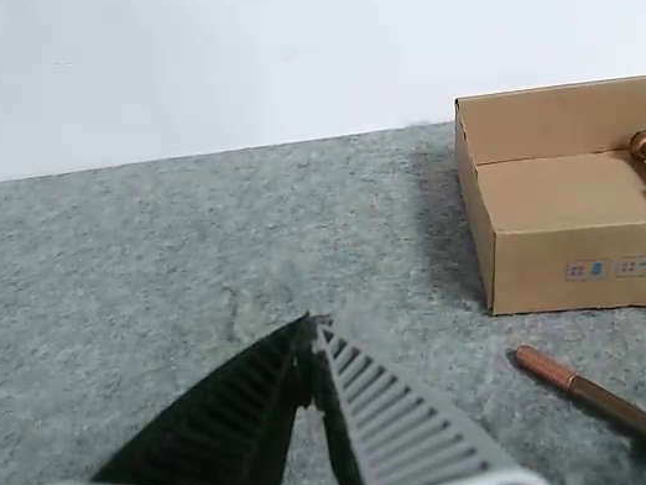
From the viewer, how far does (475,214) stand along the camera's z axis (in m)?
0.302

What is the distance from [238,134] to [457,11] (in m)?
0.199

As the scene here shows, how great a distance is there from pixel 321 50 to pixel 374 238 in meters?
0.171

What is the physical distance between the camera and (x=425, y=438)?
0.298 ft

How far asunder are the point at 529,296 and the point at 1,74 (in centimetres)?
43.4

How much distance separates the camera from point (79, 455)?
0.256 metres

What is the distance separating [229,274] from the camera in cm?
34.4

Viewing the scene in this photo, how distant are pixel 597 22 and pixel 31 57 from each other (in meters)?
0.434

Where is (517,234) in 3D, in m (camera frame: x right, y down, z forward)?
(0.086, -0.004, 0.245)

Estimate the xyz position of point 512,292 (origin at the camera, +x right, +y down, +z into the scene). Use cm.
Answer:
(9.1, 2.4, 26.6)

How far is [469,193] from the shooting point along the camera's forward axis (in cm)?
32.6

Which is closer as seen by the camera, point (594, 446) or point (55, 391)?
point (594, 446)

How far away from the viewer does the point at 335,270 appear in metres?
0.330

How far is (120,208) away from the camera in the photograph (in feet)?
1.426

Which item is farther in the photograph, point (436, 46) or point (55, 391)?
point (436, 46)

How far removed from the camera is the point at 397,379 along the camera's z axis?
0.356 ft
